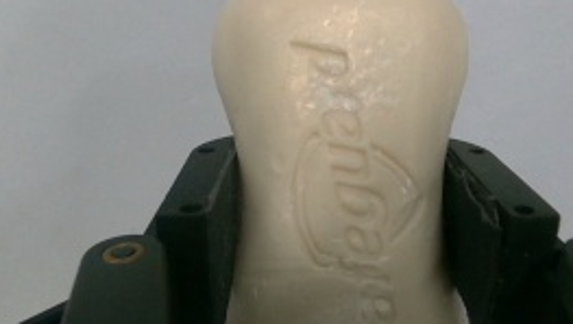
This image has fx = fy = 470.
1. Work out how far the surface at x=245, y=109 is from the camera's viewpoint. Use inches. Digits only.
3.7
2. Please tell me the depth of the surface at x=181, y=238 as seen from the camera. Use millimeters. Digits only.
77
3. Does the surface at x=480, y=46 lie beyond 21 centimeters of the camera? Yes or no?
No.
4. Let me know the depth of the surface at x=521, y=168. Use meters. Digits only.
0.162
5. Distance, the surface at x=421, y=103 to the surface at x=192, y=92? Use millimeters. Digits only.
95
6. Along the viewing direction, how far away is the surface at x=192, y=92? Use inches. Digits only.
6.5
